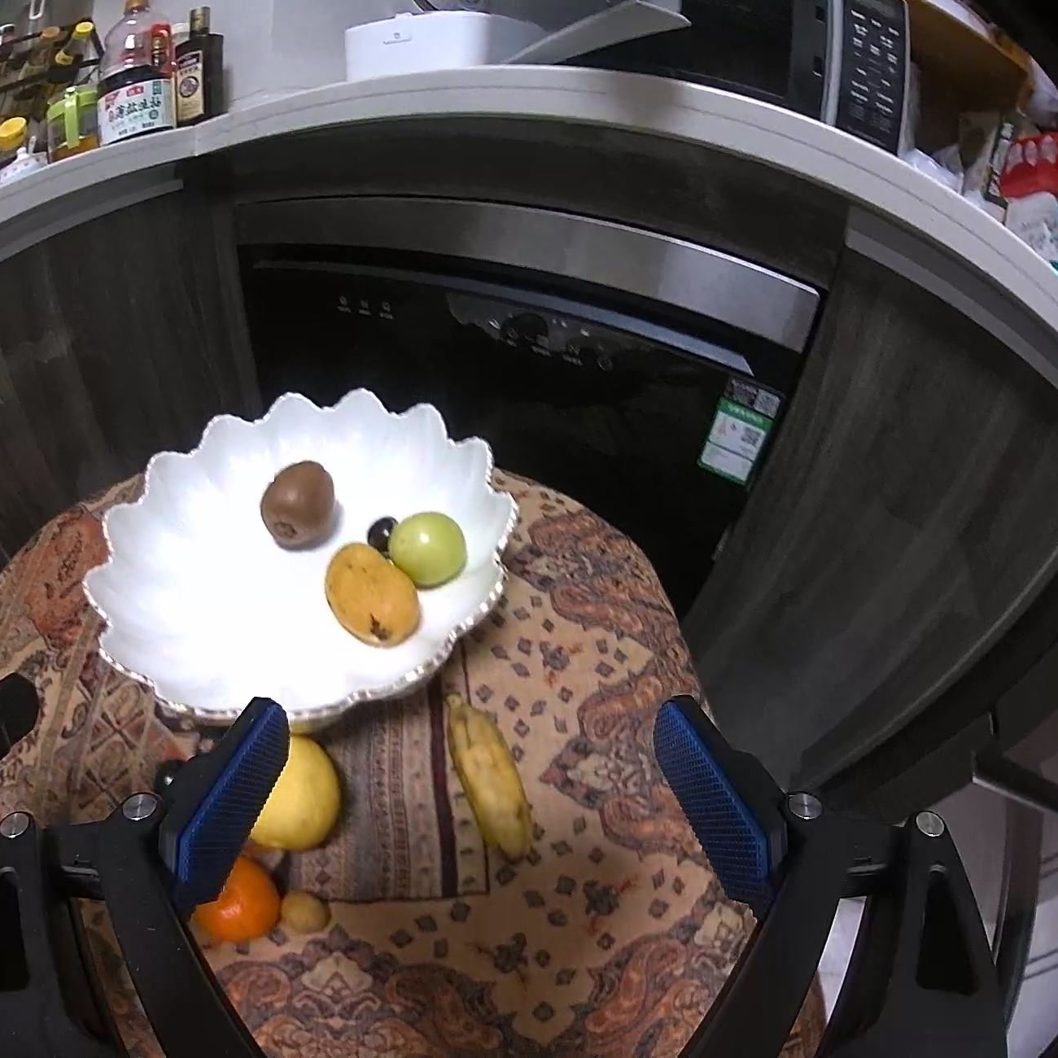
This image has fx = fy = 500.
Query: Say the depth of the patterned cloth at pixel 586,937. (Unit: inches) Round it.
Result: 8
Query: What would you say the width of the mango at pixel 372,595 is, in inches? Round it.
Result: 2
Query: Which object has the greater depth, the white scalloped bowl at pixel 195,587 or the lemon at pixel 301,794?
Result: white scalloped bowl
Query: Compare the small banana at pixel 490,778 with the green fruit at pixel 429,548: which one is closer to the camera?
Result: small banana
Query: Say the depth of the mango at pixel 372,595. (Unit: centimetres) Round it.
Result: 29
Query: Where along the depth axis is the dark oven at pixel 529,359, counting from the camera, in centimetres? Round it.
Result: 41
